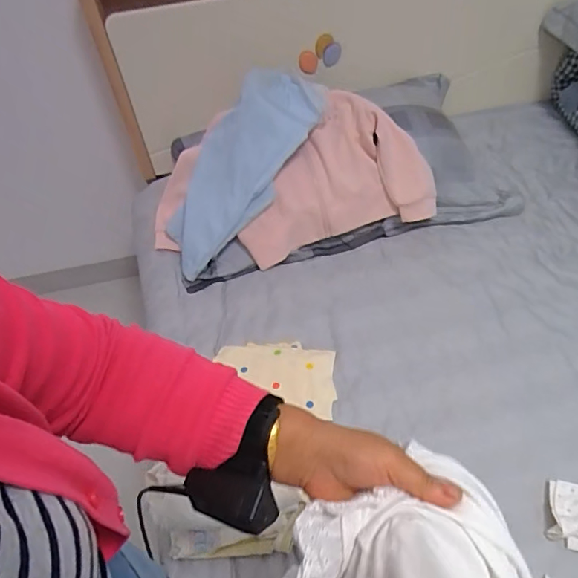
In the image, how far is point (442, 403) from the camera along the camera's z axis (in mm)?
838

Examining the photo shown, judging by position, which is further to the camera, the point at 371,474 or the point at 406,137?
the point at 406,137

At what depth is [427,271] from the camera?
100.5cm

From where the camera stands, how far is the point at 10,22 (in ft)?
3.56

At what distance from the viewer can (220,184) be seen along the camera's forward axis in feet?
3.33

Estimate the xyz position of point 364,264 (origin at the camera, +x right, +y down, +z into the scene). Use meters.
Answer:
(0.163, -0.054, 1.047)

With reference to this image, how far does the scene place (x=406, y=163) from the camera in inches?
40.06

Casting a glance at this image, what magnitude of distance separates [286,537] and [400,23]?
4.095ft

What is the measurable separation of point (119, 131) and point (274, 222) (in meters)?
0.52

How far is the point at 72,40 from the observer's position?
111.5cm

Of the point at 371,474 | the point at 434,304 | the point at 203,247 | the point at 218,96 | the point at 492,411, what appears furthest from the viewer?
the point at 218,96

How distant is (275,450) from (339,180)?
769 mm

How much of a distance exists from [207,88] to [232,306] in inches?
21.28

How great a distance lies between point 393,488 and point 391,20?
1.26 meters

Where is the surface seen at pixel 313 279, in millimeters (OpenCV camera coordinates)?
(53, -20, 1020)

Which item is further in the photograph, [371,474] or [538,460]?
[538,460]

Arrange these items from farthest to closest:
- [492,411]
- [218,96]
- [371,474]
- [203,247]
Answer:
[218,96] > [203,247] > [492,411] > [371,474]

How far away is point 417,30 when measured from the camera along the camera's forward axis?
1.31 meters

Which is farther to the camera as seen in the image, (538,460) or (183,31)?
(183,31)

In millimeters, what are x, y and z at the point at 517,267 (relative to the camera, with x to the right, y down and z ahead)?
(474, -45, 1002)

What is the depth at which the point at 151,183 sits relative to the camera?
4.504 feet

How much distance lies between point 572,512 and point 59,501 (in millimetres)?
715

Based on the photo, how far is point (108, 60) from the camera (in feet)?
3.78
